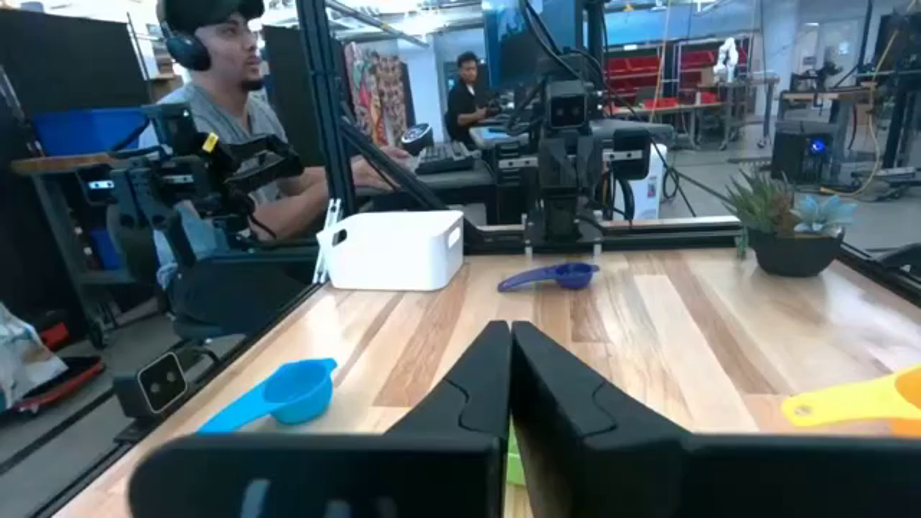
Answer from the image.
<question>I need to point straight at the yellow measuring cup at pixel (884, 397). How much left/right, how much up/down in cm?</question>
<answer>right 26.5 / down 13.5</answer>
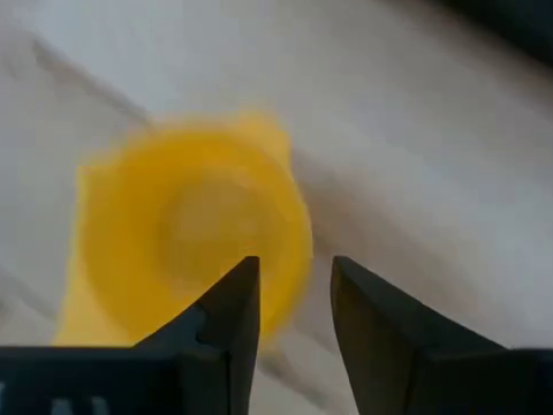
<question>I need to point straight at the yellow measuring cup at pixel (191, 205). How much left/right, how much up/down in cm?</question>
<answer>left 3.4 / up 1.2</answer>
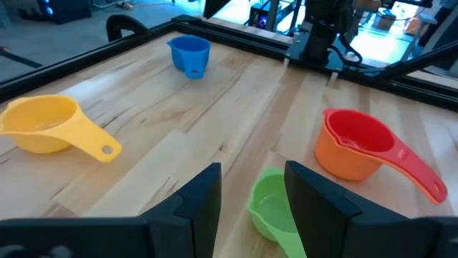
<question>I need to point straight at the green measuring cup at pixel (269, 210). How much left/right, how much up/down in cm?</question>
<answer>right 2.9 / down 10.3</answer>
